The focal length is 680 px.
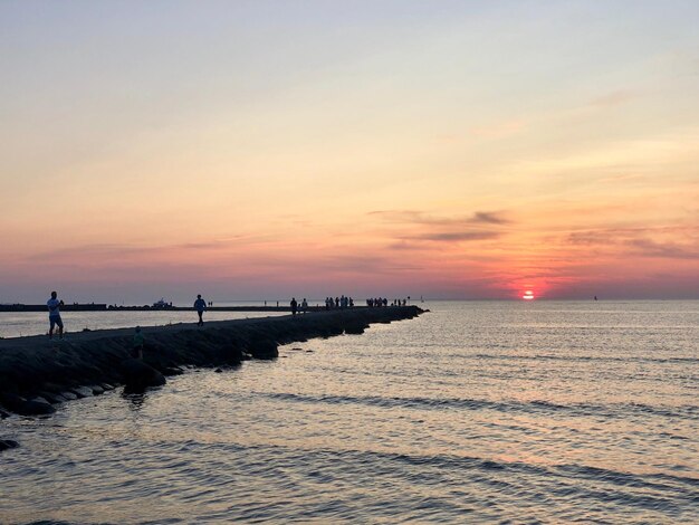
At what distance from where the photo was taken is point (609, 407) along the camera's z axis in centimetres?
2680

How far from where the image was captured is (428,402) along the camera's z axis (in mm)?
27547

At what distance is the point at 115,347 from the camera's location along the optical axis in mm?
34656

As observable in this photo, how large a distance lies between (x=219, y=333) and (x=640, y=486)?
36.7m

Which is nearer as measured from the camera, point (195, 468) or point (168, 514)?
point (168, 514)

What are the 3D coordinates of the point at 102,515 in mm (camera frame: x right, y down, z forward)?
(-4910, 5021, 13469)

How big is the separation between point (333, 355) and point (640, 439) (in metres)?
29.7

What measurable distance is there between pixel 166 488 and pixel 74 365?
16576mm

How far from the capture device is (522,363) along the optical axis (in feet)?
149

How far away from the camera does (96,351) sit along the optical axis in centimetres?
3306

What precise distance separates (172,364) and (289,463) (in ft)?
71.1

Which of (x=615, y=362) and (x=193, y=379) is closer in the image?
(x=193, y=379)

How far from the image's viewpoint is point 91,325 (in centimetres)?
7956

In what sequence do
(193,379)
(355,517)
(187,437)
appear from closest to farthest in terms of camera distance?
(355,517) < (187,437) < (193,379)

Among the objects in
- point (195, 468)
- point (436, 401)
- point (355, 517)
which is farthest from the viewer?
point (436, 401)

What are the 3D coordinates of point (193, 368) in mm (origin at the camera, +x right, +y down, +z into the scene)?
(-8948, 6061, 38969)

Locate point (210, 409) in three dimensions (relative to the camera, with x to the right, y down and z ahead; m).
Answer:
(-5.20, 5.50, 25.39)

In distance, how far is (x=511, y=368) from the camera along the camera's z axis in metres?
42.2

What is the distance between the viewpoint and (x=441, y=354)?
166 feet

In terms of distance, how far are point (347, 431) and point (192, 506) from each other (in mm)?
8097

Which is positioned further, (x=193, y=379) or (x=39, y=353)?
(x=193, y=379)

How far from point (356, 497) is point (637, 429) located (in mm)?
11806

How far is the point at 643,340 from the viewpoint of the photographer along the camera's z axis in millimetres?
70125
